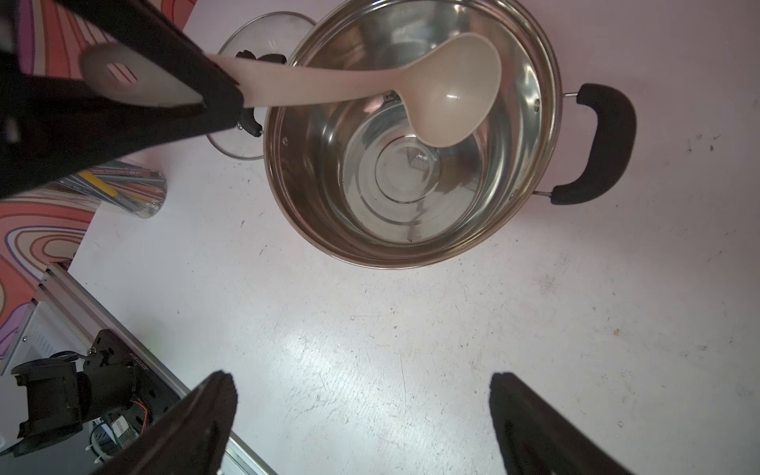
What's the sideways correction so the jaws line up with the spoon in m? Answer in JSON. Count right as positive.
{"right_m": 0.073}
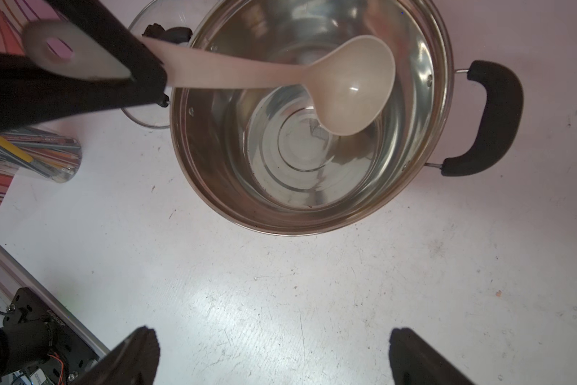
What's the sideways correction so the jaws line up with the round steel pot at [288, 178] in m? Answer in JSON. Positive means right.
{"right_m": 0.012}
